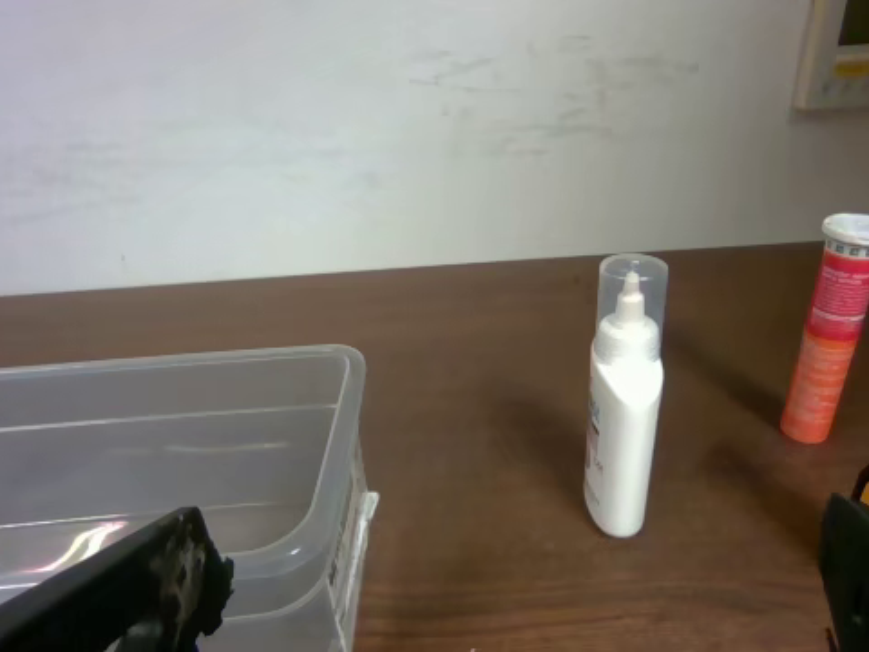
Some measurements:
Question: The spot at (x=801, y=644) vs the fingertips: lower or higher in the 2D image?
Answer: Lower

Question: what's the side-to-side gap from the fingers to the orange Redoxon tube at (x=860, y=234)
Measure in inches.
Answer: Right by 7.3 inches

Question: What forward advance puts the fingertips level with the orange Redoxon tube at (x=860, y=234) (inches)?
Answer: 8.5 inches

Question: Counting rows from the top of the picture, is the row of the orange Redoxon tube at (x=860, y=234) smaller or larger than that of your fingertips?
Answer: Smaller

